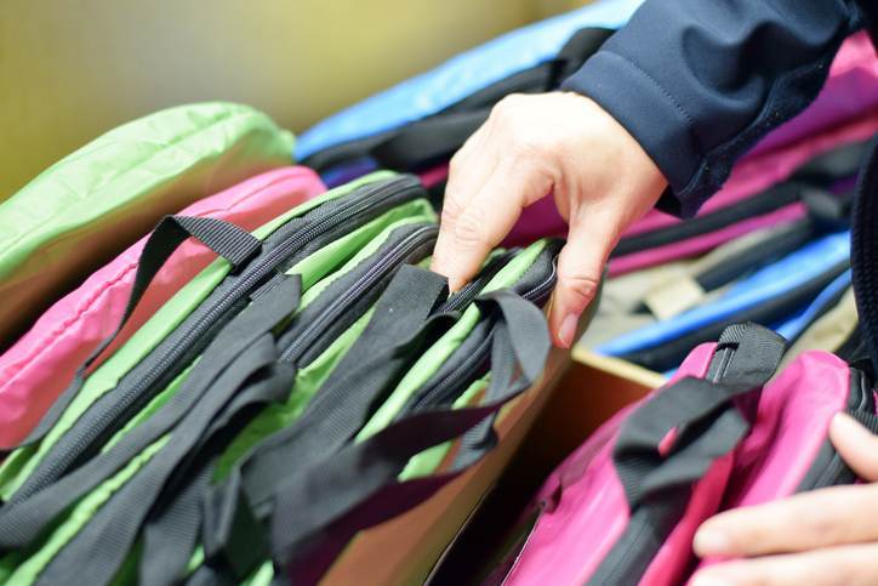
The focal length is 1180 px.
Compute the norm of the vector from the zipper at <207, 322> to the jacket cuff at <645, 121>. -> 289 millimeters
